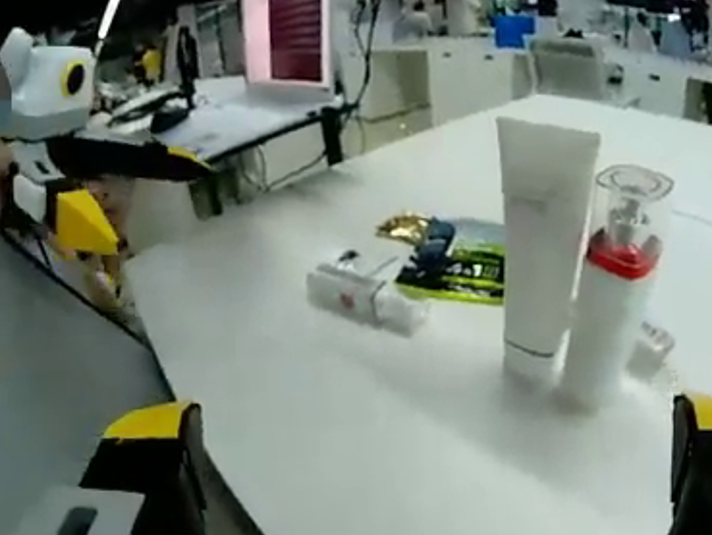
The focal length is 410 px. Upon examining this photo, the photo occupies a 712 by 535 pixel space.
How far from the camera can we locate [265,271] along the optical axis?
0.477 m

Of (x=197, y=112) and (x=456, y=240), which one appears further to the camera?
(x=197, y=112)

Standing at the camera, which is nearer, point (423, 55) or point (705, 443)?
point (705, 443)

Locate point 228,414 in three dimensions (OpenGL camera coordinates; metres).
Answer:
(-0.106, -0.118, -0.307)

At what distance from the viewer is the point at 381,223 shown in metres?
0.527

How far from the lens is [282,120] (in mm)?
568

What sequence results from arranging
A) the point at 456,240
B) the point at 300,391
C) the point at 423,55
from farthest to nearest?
the point at 423,55
the point at 456,240
the point at 300,391

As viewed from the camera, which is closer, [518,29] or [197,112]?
[197,112]

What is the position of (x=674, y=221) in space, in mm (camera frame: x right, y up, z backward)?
(404, 52, -407)

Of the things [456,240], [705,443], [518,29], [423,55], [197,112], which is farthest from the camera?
[423,55]

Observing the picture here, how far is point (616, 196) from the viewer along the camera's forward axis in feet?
0.568

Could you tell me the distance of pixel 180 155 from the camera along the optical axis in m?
0.308

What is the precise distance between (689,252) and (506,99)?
244.0cm

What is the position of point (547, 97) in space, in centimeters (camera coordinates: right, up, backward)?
(55.3, 50.3, -103.9)

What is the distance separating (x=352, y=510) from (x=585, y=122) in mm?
913

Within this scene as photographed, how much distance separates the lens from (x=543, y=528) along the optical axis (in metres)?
0.186

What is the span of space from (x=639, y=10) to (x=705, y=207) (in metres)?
5.777

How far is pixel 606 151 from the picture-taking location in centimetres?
63.2

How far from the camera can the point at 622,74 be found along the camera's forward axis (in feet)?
5.885

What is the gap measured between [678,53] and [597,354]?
3.500m

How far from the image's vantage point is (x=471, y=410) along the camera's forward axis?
272 millimetres

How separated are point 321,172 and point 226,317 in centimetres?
38.9

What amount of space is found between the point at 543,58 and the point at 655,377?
6.681 ft
